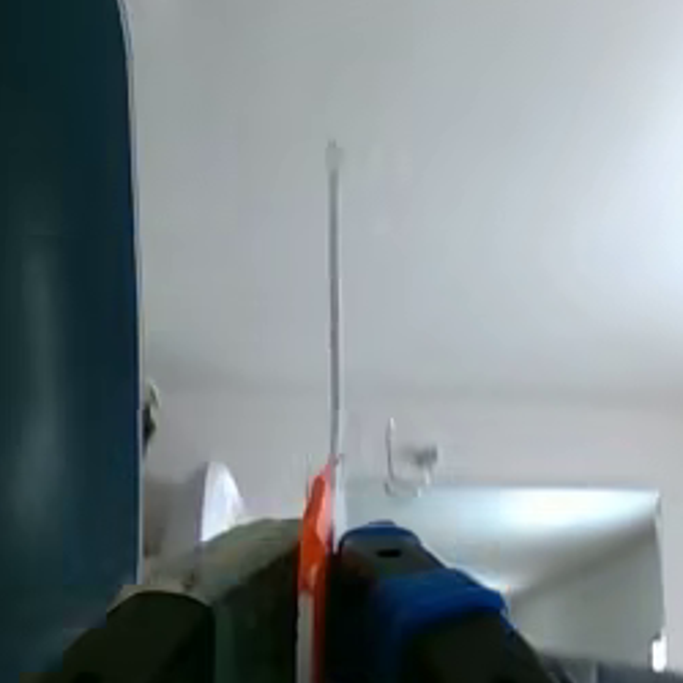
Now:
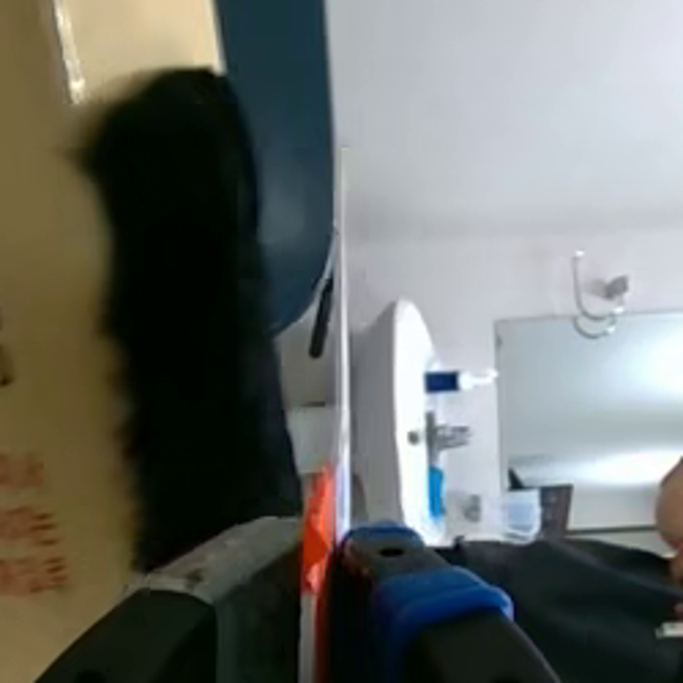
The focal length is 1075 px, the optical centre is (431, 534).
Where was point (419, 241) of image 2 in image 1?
[236, 395]
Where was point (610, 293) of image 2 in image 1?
[420, 461]
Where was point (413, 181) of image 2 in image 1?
[233, 345]
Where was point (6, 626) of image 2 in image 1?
out of view
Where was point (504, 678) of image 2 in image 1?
on the gripper
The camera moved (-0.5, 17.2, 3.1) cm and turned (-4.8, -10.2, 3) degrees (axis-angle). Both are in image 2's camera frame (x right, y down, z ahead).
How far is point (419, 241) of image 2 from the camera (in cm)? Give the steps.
In image 1: (236, 395)
Lens distortion: small
Corrected for the turn = (236, 395) rotated by (4.8, 10.2, -3) degrees = (419, 311)
Shift in y = 311 − 241 = 70 px
Pixels from centre = 311 − 534 = -223 px
Depth = (focal length × move down − pixels from centre × move ahead) ÷ shift = (1075 × 17.2 − (-223) × 3.1) ÷ 70 = (18490 − (-691.3)) ÷ 70 = 19181.3 ÷ 70 = 274.0 cm
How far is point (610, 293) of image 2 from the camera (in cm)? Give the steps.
In image 1: (420, 461)
Lens distortion: small
Corrected for the turn = (420, 461) rotated by (4.8, 10.2, -3) degrees = (608, 364)
Shift in y = 364 − 293 = 71 px
Pixels from centre = 364 − 534 = -170 px
Depth = (focal length × move down − pixels from centre × move ahead) ÷ shift = (1075 × 17.2 − (-170) × 3.1) ÷ 71 = (18490 − (-527)) ÷ 71 = 19017 ÷ 71 = 267.8 cm
